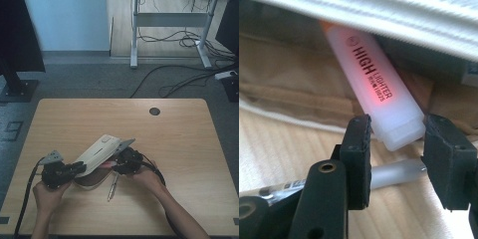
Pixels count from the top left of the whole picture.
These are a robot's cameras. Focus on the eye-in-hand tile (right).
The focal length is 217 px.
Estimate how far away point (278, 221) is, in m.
0.059
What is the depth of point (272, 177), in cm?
11.9
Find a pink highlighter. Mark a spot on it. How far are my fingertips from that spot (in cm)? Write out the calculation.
Where the fingertips would meet: pixel (396, 131), depth ≈ 11.2 cm
Pink highlighter: pixel (377, 85), depth ≈ 9.9 cm
Forward = object depth - fingertip depth = 9.9 - 11.2 = -1.3 cm
Right of the fingertips ≈ -0.9 cm
Down from the fingertips ≈ -2.2 cm
Total distance = sqrt(forward^2 + right^2 + down^2) = sqrt((-1.3)^2 + (-0.9)^2 + (-2.2)^2) = 2.7 cm
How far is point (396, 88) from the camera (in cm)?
9.9
